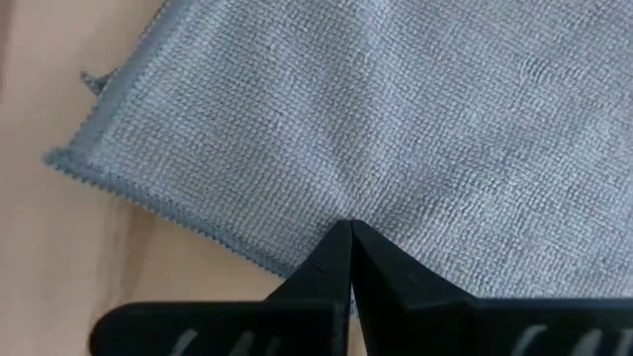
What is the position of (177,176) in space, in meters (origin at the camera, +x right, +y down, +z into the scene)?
(-0.045, -0.001, 0.100)

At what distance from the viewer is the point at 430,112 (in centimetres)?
10.7

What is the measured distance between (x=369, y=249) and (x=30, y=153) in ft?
0.36

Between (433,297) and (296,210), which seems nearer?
(433,297)

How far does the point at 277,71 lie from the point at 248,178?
35 mm

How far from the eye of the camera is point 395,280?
6.6 centimetres

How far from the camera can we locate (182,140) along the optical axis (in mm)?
100

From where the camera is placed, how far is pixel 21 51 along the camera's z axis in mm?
103

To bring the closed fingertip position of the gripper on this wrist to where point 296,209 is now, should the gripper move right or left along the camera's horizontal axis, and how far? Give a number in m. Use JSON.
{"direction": "left", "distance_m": 0.019}

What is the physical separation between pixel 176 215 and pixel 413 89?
3.42 inches

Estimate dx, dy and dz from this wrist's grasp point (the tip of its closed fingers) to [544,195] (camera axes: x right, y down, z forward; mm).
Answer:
(66, -13, 0)

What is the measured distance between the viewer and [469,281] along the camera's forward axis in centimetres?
10.8

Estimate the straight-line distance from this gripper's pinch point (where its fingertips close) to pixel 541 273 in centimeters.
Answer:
6.7

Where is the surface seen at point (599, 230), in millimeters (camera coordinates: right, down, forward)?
(98, 18, 112)

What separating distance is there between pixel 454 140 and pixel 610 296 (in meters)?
0.08

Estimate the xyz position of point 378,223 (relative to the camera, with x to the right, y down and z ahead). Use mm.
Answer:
(19, 15, 105)

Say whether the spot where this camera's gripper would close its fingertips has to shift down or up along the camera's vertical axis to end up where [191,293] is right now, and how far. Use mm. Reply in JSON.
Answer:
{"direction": "down", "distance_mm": 20}

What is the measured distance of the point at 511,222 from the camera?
0.11 m

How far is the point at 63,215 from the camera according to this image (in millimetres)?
103

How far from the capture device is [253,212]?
10.2cm

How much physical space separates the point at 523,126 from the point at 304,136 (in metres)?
0.07

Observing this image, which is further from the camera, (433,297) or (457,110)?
(457,110)

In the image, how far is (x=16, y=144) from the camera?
0.335 feet

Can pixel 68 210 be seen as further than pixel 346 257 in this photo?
Yes

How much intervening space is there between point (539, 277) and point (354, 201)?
0.230ft
